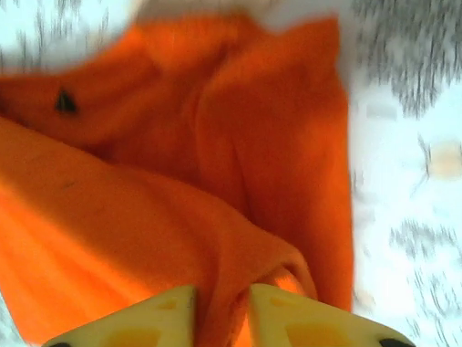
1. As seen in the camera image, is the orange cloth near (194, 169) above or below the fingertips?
Above
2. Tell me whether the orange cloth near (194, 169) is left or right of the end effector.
Left
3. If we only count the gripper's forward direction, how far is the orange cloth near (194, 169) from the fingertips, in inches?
3.0 in
